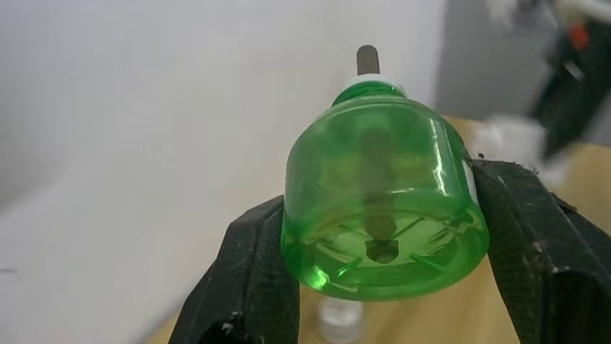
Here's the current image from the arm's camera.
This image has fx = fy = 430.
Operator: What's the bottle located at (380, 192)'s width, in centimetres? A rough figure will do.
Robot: Maybe 4 cm.
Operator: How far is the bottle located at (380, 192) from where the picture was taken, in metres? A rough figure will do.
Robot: 0.08 m.
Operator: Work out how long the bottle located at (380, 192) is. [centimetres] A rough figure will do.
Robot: About 5 cm, I think.
